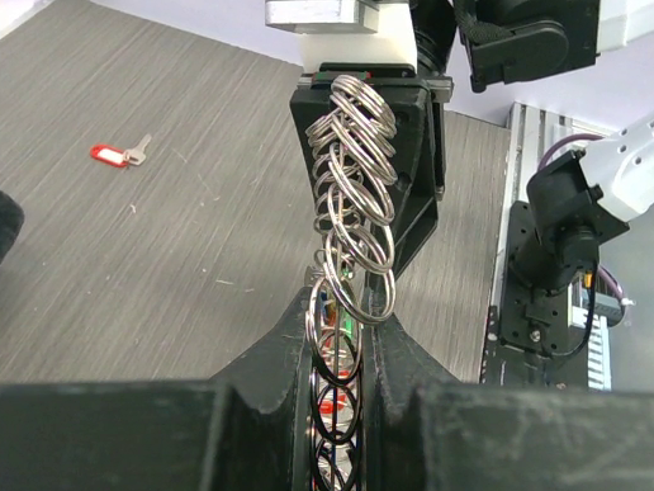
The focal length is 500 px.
In camera coordinates, the surface at [228, 279] has a depth of fifty-one centimetres.
Relative to the camera, the surface at [406, 357] sits at a depth of nine centimetres.
Looking through the camera, the surface at [41, 165] is about fifty-six centimetres away.
In this photo, of the surface at [33, 78] and the surface at [644, 319], the more distant one is the surface at [33, 78].
